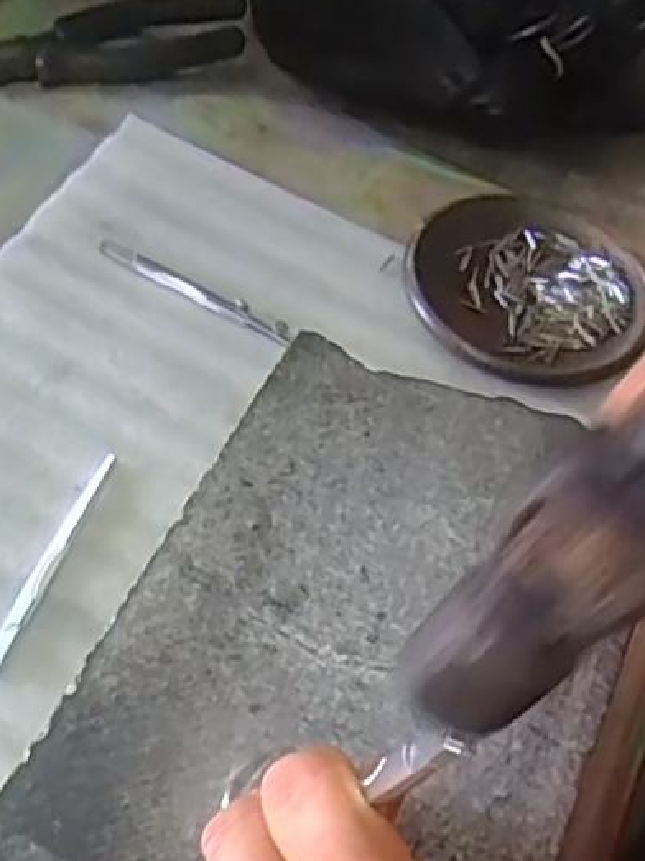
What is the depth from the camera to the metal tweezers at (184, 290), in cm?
43.4
